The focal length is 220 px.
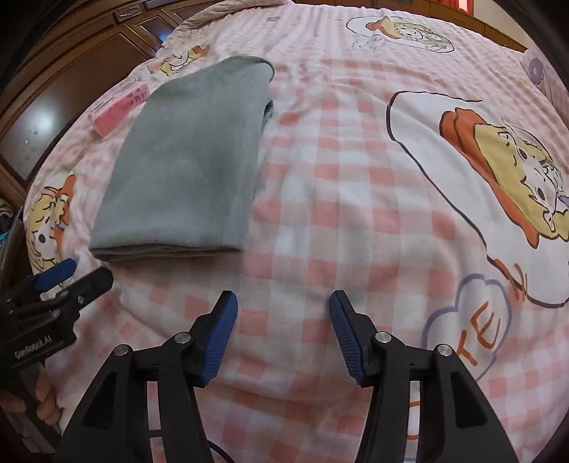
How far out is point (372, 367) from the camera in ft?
0.209

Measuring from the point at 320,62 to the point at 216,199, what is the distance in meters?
0.288

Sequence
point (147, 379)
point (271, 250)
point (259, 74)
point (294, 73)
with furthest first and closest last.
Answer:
point (294, 73)
point (259, 74)
point (271, 250)
point (147, 379)

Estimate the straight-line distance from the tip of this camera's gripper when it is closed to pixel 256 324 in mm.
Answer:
24

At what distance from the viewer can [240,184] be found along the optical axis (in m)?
0.107

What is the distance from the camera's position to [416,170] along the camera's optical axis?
0.415ft

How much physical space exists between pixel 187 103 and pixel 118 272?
0.544ft

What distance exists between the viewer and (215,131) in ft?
0.429

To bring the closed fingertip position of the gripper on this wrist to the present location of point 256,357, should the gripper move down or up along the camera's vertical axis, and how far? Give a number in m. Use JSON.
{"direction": "down", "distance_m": 0.032}

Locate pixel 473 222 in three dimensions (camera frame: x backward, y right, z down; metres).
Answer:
(-0.102, 0.121, -0.011)

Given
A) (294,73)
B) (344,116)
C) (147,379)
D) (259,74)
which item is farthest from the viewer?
(294,73)

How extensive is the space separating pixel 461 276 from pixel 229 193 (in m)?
0.138

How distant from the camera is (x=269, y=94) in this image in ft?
0.689

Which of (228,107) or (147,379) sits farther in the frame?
(228,107)

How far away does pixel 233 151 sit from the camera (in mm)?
115

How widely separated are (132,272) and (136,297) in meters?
0.021

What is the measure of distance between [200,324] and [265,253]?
5.6 cm

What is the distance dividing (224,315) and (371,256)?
8.1 centimetres

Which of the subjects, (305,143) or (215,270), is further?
(305,143)

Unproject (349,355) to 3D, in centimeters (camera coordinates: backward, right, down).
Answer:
(-7.9, 2.6, 4.8)

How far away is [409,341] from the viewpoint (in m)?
0.098

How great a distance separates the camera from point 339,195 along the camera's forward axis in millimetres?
127

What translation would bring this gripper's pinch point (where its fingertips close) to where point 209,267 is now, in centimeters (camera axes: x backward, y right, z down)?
(-0.2, -4.8, -1.9)

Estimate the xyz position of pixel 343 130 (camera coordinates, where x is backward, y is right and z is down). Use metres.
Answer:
(-0.165, 0.049, -0.093)

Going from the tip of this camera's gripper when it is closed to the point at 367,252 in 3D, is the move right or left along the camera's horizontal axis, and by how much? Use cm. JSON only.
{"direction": "right", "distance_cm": 4.3}

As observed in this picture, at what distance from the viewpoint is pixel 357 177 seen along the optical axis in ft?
0.437
